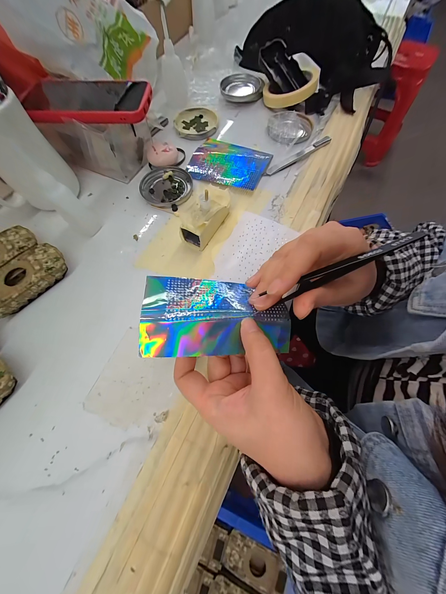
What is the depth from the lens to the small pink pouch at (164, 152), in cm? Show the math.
Edges: (146, 154), (178, 154)
Actual size parallel to the image plane ≈ 5.2 cm
Apparent size = 178 - 146 = 32 px
Focal length ≈ 200 px
Depth = focal length * actual size / apparent size = 200 * 5.2 / 32 = 32.5 cm
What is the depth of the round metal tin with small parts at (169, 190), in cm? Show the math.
Edges: (139, 187), (192, 187)
Actual size parallel to the image plane ≈ 8.3 cm
Apparent size = 192 - 139 = 53 px
Depth = focal length * actual size / apparent size = 200 * 8.3 / 53 = 31.3 cm
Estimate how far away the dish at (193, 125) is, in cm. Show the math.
Edges: (173, 123), (218, 123)
Actual size parallel to the image plane ≈ 8.3 cm
Apparent size = 218 - 173 = 45 px
Depth = focal length * actual size / apparent size = 200 * 8.3 / 45 = 36.9 cm
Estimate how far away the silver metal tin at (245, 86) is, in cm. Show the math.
Edges: (220, 87), (263, 87)
Actual size parallel to the image plane ≈ 8.7 cm
Apparent size = 263 - 220 = 43 px
Depth = focal length * actual size / apparent size = 200 * 8.7 / 43 = 40.5 cm
